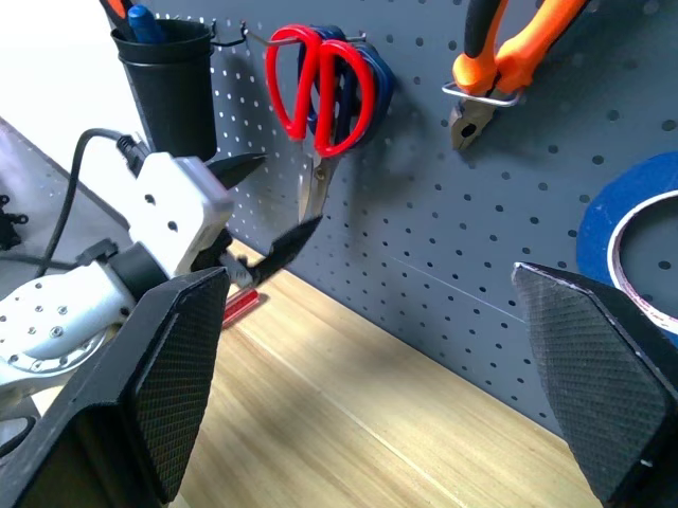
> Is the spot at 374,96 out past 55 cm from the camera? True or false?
false
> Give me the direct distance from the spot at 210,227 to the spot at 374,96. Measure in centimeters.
about 14 cm
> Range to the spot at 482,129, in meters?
about 0.27 m
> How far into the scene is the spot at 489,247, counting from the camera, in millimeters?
about 313 mm
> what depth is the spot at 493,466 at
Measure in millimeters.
about 325 mm
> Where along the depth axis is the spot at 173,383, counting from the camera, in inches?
about 3 in
